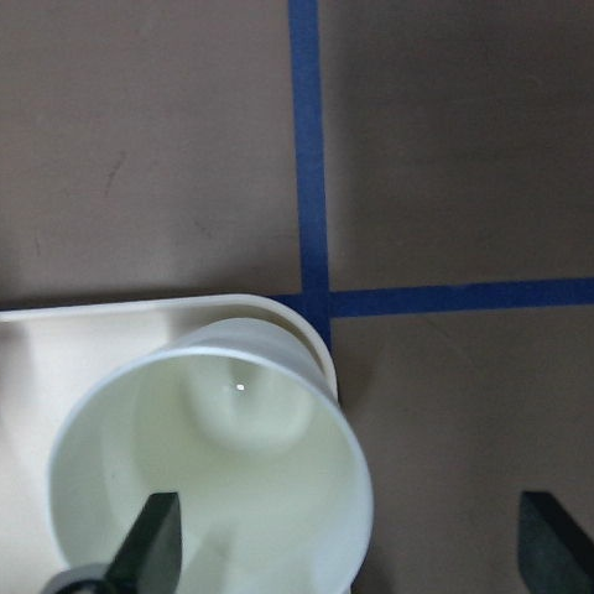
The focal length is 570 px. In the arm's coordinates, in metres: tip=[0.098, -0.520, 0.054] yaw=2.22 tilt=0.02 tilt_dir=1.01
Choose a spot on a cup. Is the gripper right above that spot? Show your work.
Cup: pixel (227, 420)
Going straight down, the gripper lands at: (355, 505)
Offset right in the image ≈ -0.044 m
Offset up in the image ≈ 0.005 m
Image right, in the arm's axes = (cos(yaw), sin(yaw)) = (cos(2.22), sin(2.22)) = (-0.605, 0.797)
Image up, in the arm's axes = (-sin(yaw), cos(yaw)) = (-0.797, -0.605)
Move = offset right × image right + offset up × image up = -0.044 × (-0.605, 0.797) + 0.005 × (-0.797, -0.605) = (0.023, -0.038) m
Target = tip + move = (0.098, -0.520) + (0.023, -0.038) = (0.121, -0.558) m
Length of the move = √(0.023² + (-0.038)²) = 0.044 m
Lined up (within 0.02 m)? 0.044 ≥ 0.02, so no
